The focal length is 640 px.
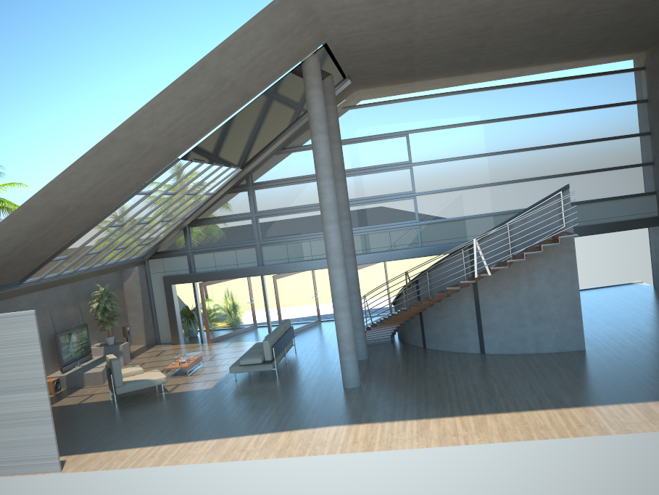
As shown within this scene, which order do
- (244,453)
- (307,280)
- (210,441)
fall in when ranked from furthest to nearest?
1. (307,280)
2. (210,441)
3. (244,453)

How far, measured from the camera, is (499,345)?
14.6 m

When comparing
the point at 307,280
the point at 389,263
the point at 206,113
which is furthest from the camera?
the point at 389,263

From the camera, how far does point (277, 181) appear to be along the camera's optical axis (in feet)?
65.1

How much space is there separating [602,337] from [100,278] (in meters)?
14.7

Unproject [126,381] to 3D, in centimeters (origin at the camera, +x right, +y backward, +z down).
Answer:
(-471, -1483, 311)

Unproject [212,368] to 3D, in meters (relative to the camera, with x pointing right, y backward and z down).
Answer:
(-3.11, -16.94, 3.19)

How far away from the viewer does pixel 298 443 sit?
10.6 metres

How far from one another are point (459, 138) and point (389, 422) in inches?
418

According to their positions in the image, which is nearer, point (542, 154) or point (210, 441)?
point (210, 441)

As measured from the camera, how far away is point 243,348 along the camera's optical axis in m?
19.1

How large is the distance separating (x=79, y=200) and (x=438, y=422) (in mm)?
7635

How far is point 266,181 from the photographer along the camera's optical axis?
19.9 metres

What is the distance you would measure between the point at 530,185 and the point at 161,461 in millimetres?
13589

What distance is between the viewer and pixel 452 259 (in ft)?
49.4

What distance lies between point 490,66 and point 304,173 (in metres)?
6.15

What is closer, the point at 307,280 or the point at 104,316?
the point at 104,316

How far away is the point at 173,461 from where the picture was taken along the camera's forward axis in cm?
1054

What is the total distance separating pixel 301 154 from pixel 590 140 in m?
8.63

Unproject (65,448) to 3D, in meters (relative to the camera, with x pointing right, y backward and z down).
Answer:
(-4.91, -11.86, 3.75)

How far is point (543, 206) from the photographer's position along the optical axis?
1276 cm

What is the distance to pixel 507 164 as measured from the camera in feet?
63.4
